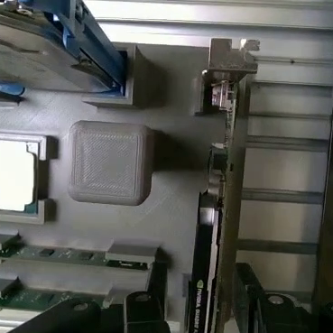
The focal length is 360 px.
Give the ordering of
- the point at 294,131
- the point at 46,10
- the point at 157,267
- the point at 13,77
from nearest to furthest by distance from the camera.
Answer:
1. the point at 46,10
2. the point at 157,267
3. the point at 13,77
4. the point at 294,131

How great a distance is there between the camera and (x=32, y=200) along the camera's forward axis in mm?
260

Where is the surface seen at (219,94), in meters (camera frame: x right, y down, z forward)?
(0.028, -0.038, 0.188)

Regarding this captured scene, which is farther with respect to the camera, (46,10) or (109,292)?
(109,292)

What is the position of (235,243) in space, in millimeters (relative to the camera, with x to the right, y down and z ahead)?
(52, 58, 268)

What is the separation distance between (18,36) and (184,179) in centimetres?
15.9

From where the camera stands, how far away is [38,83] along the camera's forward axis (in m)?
0.238

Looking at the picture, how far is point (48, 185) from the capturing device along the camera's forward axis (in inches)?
10.71

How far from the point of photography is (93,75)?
198mm

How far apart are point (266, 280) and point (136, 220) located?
0.111m

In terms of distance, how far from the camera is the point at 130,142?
12.3cm

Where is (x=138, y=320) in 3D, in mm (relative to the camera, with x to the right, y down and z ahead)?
(-8, 41, 94)

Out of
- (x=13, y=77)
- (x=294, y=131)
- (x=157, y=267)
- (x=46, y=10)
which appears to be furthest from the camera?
(x=294, y=131)

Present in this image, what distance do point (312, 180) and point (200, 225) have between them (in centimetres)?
11.8

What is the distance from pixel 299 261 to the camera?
268mm

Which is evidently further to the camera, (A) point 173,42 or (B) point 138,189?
(A) point 173,42

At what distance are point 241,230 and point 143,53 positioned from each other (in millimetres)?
151

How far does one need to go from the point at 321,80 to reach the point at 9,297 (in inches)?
11.08

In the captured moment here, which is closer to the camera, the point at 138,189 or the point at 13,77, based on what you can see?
the point at 138,189

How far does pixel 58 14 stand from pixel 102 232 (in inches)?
7.37

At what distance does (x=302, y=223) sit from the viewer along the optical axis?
26.6 cm

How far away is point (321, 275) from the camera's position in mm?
252

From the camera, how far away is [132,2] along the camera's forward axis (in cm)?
26.6
